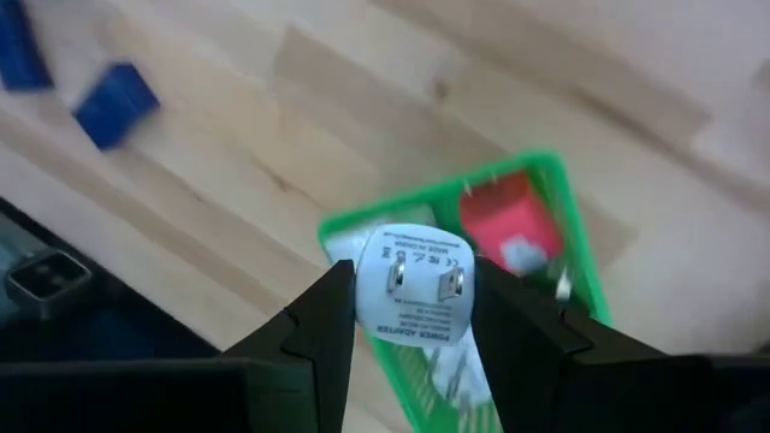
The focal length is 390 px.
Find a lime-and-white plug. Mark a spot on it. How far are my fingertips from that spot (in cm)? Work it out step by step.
Where the fingertips would meet: at (420, 280), depth: about 10.9 cm
Lime-and-white plug: at (415, 271), depth: about 9.7 cm
Ahead = object depth - fingertip depth = 9.7 - 10.9 = -1.2 cm
Right of the fingertips: about -0.2 cm
Down from the fingertips: about -0.4 cm
Total distance = sqrt(ahead^2 + right^2 + down^2) = sqrt((-1.2)^2 + (-0.2)^2 + (-0.4)^2) = 1.3 cm
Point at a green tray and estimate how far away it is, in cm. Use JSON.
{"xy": [434, 416], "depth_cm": 22.4}
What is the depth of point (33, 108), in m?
0.309
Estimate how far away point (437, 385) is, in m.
0.228
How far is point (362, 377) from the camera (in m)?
0.300
